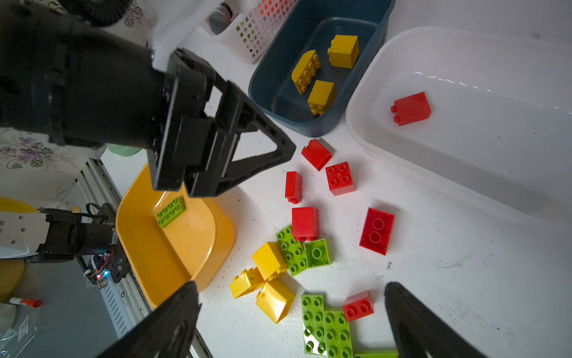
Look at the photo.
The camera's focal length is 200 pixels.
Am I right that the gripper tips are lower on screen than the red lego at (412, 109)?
Yes.
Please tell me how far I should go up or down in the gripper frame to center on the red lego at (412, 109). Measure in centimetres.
Up by 4.2 centimeters.
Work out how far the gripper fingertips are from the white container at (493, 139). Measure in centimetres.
31.1 centimeters.
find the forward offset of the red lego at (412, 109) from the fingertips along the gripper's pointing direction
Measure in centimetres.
23.1 centimeters.
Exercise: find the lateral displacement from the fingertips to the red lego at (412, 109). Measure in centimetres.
Right by 17.5 centimeters.
